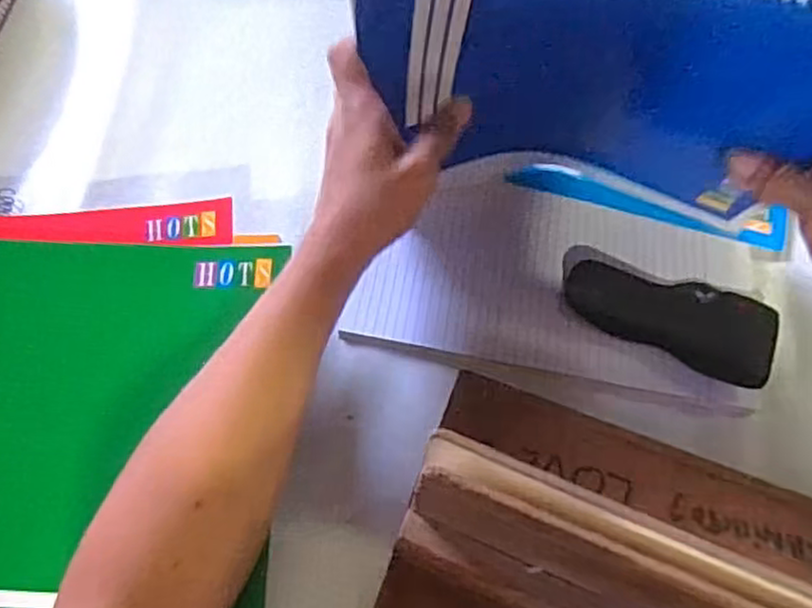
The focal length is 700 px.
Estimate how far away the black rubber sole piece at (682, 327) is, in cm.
42.6
